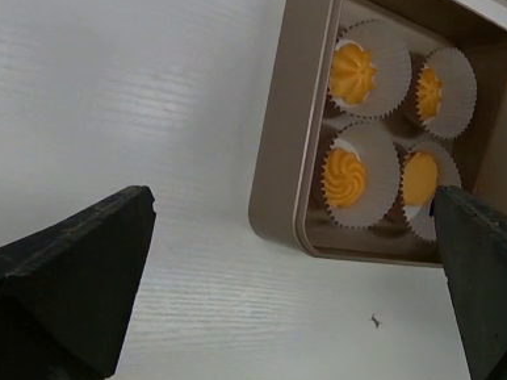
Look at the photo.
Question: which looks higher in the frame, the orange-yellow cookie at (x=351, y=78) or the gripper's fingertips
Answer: the orange-yellow cookie at (x=351, y=78)

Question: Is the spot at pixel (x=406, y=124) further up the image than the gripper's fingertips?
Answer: yes

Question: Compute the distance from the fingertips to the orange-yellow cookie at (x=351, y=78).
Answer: 222 millimeters

